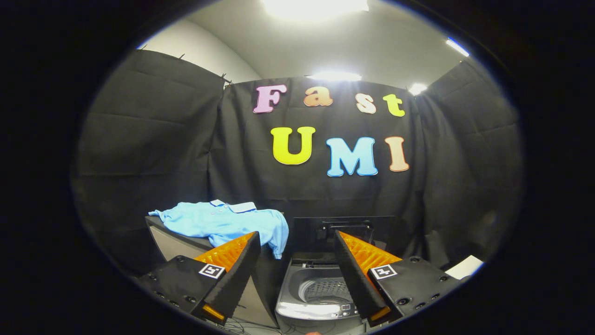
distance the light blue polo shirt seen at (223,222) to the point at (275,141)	0.85 m
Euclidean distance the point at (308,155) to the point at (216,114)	0.86 m
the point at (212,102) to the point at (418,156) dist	1.70 m
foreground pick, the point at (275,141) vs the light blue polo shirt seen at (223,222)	the light blue polo shirt seen at (223,222)
